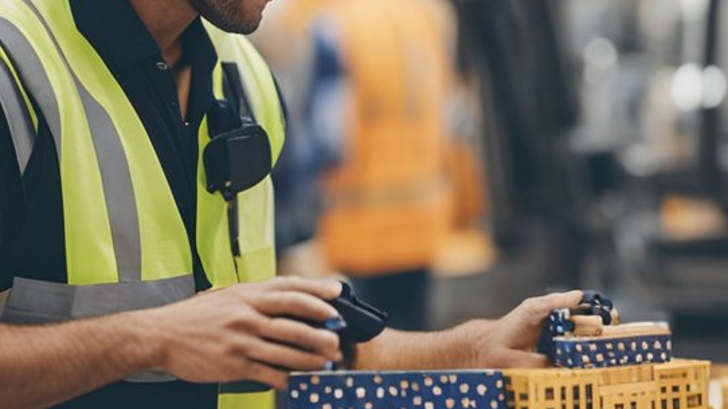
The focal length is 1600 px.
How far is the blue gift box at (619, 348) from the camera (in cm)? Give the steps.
Edges: (552, 353), (671, 349)
Physical size ≈ 17.9 cm
Size in pixels = √((671 − 552)² + (353 − 349)²) = 119 px
Distance from the camera = focal length × physical size / size in pixels = 1600 × 17.9 / 119 = 240.7 cm
